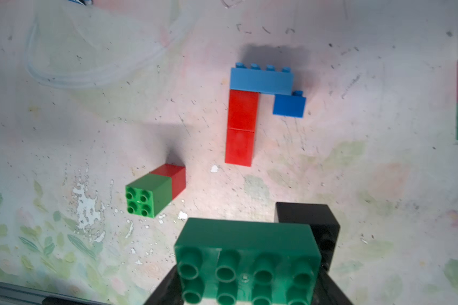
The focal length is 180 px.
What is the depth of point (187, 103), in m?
0.240
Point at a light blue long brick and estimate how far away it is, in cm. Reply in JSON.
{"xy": [262, 80], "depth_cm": 18.6}
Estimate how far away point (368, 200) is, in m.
0.236
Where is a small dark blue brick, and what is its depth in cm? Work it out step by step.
Pixel: (289, 105)
Edge pixels: (274, 101), (305, 105)
Size in pixels = sqrt((305 - 274)**2 + (105 - 101)**2) = 31 px
Actual size ~ 3.1 cm
Depth = focal length * actual size / size in pixels = 180 * 3.1 / 31 = 18.0 cm
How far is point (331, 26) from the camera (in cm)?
19.2
